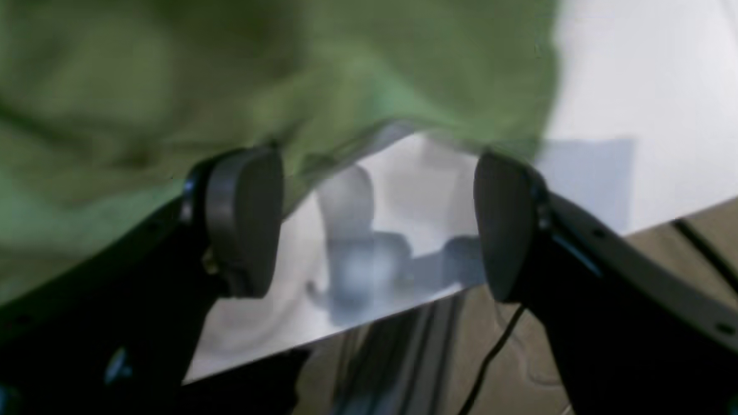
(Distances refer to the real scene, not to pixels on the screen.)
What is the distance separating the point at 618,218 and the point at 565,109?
43 millimetres

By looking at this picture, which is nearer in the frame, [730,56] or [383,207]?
[730,56]

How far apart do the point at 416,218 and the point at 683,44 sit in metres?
0.101

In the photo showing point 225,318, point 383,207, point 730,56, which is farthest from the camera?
point 225,318

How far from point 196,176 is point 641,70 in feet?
0.421

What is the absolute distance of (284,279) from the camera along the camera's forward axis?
0.181 m

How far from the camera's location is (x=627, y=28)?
10.0cm

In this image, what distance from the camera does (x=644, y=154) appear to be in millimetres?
109

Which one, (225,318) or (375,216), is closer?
(375,216)

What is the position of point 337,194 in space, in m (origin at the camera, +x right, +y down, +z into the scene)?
(-0.014, -0.006, 0.151)

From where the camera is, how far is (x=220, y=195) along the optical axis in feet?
0.242

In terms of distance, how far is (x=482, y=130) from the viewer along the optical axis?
0.103 m

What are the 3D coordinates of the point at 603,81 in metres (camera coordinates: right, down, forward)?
(0.074, -0.040, 0.106)

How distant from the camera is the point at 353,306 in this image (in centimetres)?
17.3

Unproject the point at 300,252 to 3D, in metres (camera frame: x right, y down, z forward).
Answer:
(-0.034, 0.022, 0.171)

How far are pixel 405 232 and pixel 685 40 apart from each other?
11.0 centimetres

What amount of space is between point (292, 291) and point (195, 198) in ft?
0.390

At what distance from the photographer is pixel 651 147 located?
0.108 meters

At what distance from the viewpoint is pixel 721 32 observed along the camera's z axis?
0.094 metres

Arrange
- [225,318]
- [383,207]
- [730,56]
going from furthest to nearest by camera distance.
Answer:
[225,318] → [383,207] → [730,56]

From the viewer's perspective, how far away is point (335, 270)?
0.169 m

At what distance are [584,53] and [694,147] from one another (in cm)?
4.5
